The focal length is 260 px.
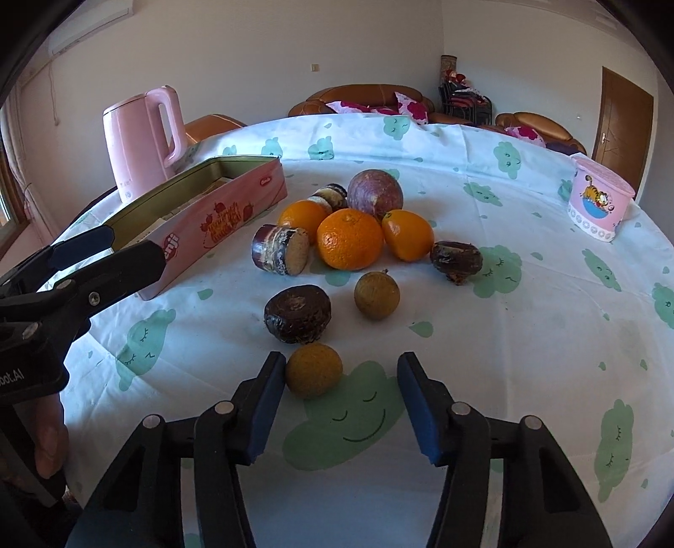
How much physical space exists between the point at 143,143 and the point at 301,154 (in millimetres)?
316

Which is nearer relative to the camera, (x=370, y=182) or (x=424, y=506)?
(x=424, y=506)

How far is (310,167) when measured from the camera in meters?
0.342

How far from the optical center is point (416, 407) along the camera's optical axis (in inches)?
3.37

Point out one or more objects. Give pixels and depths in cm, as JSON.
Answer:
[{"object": "yellow fruit", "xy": [314, 370], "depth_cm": 10.9}]

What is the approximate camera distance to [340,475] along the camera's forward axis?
0.090 metres

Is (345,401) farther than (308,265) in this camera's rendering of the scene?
No

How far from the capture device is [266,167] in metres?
0.237

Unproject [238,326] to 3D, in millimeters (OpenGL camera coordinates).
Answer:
(-63, -23, -151)

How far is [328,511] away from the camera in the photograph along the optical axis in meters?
0.078

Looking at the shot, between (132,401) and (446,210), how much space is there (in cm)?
30.3

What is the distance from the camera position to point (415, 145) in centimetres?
31.8

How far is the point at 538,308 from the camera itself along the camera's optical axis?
14.1 centimetres

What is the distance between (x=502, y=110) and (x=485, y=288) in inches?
164.53

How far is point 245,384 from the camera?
0.088m

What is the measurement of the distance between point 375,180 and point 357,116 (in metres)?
0.256

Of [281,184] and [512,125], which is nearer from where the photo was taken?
[281,184]

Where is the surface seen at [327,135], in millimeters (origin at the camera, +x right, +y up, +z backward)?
(-20, 242, -354)
